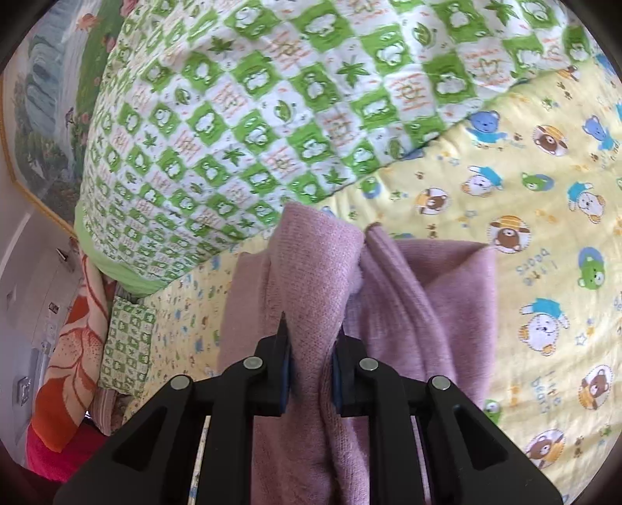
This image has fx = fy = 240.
[request] Given 60 mm, is the surface at x=502, y=295 nearer the camera than that?
1: Yes
2: No
[reply] 2: No
[request] how far is it the surface at x=289, y=267 to the surface at x=502, y=295
1: 224 mm
2: 130 mm
[reply] 2: 130 mm
[request] Can you tell how far the surface at x=453, y=338 is from the camera?
1: 227 mm
2: 111 mm
3: 54 mm
[reply] 2: 111 mm
